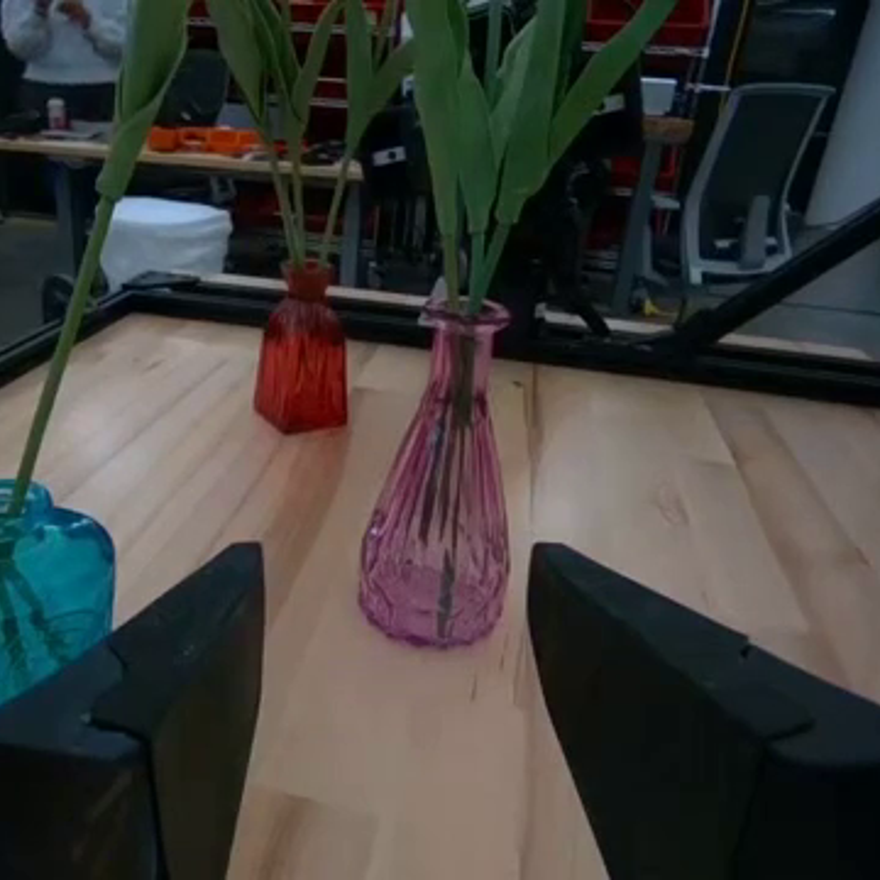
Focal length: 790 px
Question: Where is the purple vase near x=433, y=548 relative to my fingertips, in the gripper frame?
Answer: right 3.2cm; down 9.8cm; forward 20.2cm

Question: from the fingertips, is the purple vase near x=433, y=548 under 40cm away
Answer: yes

